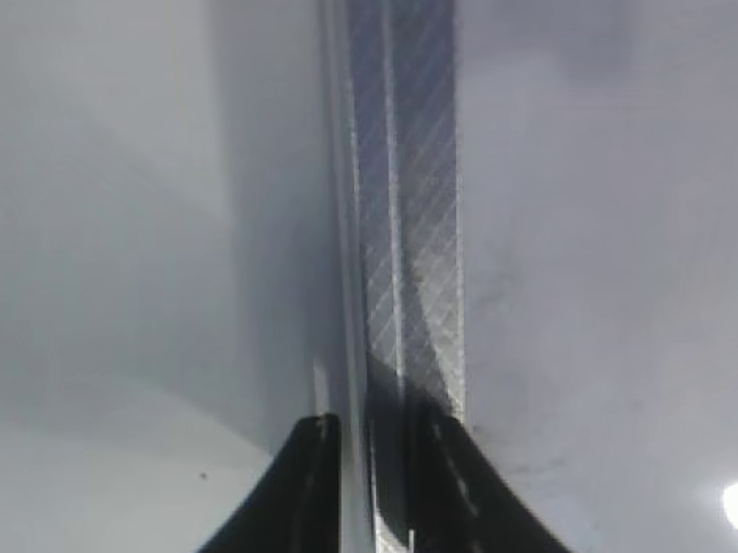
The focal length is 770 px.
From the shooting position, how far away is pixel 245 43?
0.122m

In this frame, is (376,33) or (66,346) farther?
(66,346)

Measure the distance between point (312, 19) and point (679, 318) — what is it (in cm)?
8.0

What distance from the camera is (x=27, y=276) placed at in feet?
0.413

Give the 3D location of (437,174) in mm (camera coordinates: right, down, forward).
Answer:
(11, -16, 117)

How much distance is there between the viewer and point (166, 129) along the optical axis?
124mm

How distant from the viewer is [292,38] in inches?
4.80

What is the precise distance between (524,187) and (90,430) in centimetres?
8.5

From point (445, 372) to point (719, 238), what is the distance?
52mm

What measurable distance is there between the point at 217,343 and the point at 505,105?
0.064 meters

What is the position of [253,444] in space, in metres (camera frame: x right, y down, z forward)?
(-0.022, 0.031, 0.144)

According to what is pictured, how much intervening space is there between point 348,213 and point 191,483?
0.203 ft

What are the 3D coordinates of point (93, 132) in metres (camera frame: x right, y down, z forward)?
(-0.043, -0.023, 0.121)

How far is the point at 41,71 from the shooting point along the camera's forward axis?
0.117 meters

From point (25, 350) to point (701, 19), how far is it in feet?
0.399

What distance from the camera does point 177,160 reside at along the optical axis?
0.411 ft

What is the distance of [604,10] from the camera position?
11.7cm

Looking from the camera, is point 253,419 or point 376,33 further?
point 253,419

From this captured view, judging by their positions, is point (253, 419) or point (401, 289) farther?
point (253, 419)

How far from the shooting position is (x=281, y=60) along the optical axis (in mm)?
123

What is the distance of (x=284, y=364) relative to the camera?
13.4 cm
